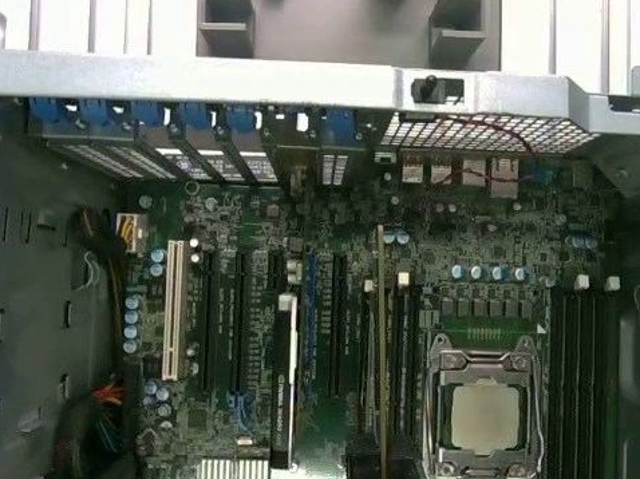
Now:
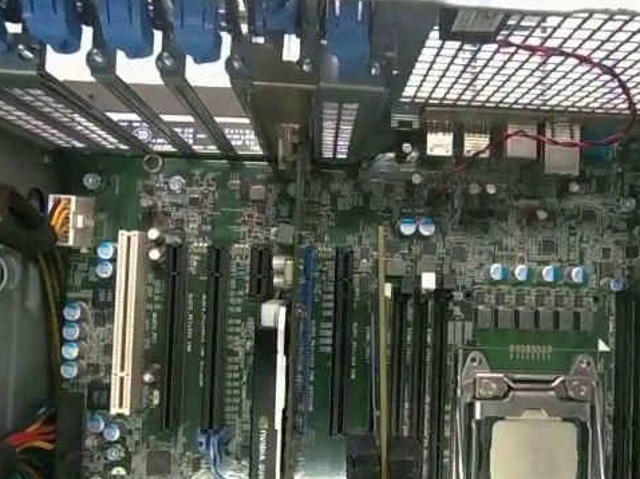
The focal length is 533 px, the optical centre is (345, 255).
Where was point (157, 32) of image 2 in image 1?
[214, 113]
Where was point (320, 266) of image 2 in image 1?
[321, 267]
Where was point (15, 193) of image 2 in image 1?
[97, 213]
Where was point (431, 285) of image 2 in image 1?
[406, 282]
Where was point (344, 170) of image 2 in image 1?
[340, 193]
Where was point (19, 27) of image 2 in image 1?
[122, 109]
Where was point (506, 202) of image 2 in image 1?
[466, 217]
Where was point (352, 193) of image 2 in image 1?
[346, 211]
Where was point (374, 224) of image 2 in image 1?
[363, 234]
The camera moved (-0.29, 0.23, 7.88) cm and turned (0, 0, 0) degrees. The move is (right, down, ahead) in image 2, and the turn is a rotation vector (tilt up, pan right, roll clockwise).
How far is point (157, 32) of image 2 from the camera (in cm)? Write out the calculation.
In image 1: (214, 113)
Lens distortion: small
Without the rotation = (214, 113) rotated by (0, 0, 0) degrees = (214, 113)
Shift in y = 113 − 32 = 81 px
Pixels from centre = 113 − 255 = -142 px
Depth = (focal length × move down − pixels from centre × move ahead) ÷ shift = (533 × 0.23 − (-142) × 7.88) ÷ 81 = (122.59 − (-1118.96)) ÷ 81 = 1241.55 ÷ 81 = 15.3 cm
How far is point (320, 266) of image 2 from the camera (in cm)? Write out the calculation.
In image 1: (321, 267)
Lens distortion: small
Without the rotation = (321, 267) rotated by (0, 0, 0) degrees = (321, 267)
Shift in x = 321 − 320 = 1 px, too small to triangulate
Estimated depth ≈ 26.4 cm
